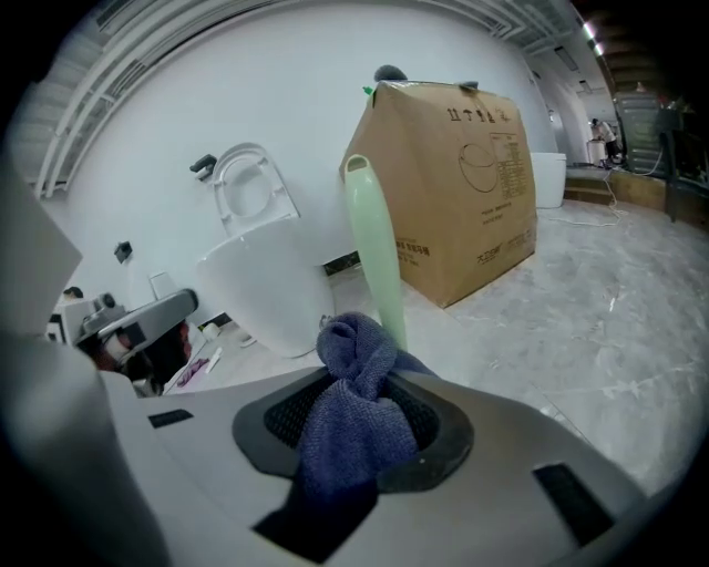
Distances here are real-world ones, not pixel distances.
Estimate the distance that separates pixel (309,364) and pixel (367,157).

Close to 0.724 m.

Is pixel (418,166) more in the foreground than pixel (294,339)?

Yes.

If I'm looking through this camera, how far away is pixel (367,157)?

Maybe 0.493 m.

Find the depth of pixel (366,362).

Roughly 0.093 m.

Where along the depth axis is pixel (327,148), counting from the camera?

0.890 m from the camera.

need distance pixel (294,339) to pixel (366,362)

I'd say 0.481 m.

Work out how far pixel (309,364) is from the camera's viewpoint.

0.509 m from the camera.

